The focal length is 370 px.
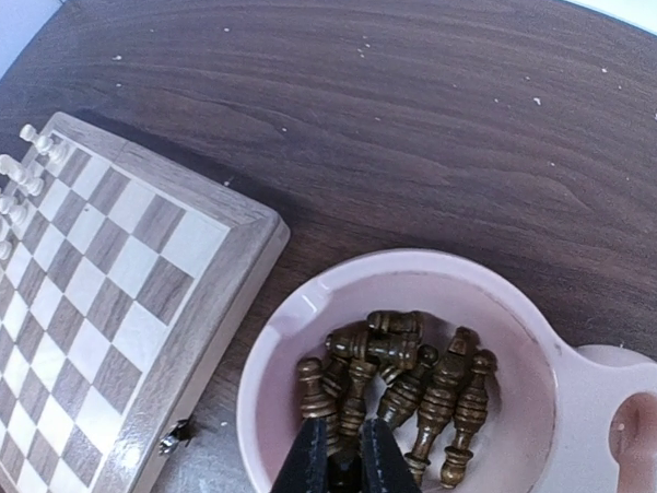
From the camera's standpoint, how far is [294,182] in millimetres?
231

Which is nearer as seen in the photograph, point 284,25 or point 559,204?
point 559,204

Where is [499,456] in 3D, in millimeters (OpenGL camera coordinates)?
(77, -97, -139)

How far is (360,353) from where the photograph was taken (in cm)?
16.5

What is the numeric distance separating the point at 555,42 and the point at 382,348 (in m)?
0.29

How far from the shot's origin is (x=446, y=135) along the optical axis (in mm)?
224

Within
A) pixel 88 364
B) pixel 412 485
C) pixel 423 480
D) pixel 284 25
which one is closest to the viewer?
pixel 412 485

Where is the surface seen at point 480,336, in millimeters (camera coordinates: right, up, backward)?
(72, -43, -162)

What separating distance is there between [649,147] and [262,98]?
0.976 feet

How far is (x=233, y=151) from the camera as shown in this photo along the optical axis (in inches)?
9.78

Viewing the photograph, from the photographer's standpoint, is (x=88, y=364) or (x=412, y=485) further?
(x=88, y=364)

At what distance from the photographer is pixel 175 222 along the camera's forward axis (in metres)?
0.21

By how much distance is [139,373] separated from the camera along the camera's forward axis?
179 millimetres

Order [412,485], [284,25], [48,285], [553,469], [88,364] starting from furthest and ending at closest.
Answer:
[284,25], [48,285], [88,364], [553,469], [412,485]

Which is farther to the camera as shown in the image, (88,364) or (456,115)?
(456,115)

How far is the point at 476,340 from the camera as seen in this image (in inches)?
6.48

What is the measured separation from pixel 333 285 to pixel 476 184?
11.6 cm

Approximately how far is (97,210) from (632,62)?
45.0 cm

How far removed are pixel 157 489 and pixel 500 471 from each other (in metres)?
0.19

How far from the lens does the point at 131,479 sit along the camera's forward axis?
0.16 meters

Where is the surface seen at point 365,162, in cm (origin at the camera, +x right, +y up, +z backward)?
(2.3, 5.3, -22.7)

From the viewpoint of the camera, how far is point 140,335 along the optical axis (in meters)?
0.19

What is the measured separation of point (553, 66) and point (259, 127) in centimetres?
23.5
